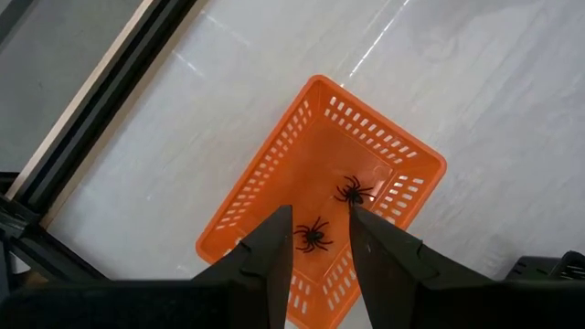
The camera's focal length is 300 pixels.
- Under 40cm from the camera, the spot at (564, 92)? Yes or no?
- Yes.
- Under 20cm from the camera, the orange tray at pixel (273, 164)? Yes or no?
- No.
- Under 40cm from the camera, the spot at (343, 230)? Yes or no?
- Yes.
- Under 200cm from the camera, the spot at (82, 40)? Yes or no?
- Yes.
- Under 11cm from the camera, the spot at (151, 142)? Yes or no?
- No.
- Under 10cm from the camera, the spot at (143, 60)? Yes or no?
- No.
